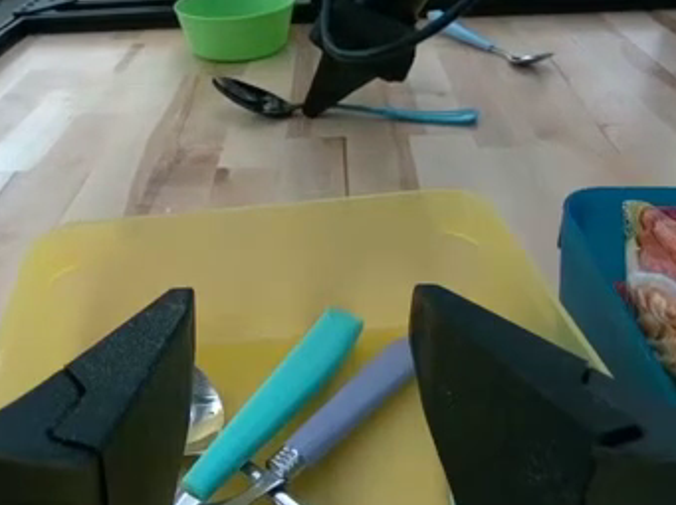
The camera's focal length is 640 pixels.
You're trying to reach the teal handle at (423, 115). Move left or right?
Right, no doubt.
How far past the fingertips, in the pointing direction, is the teal handle at (423, 115)?
About 376 millimeters, forward only.
What's the remaining forward stroke to the yellow tray at (102, 266)?
142 millimeters forward.
How far to the left or right of where the gripper is pointing is the yellow tray at (102, 266)?
Should be 70 millimeters left.
